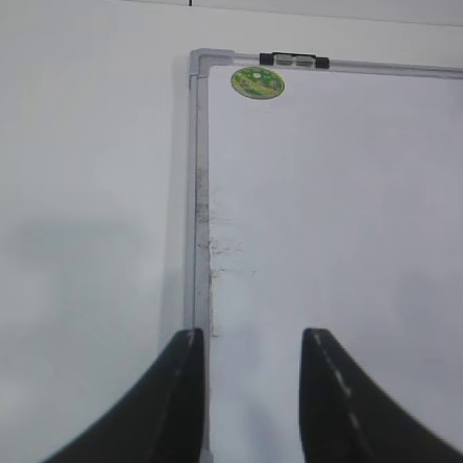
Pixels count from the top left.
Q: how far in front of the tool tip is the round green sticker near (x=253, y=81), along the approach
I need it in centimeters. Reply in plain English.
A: The round green sticker near (x=253, y=81): 41.0 centimetres.
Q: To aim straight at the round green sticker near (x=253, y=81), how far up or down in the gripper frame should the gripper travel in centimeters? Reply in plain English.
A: 3.3 centimetres up in the tool frame.
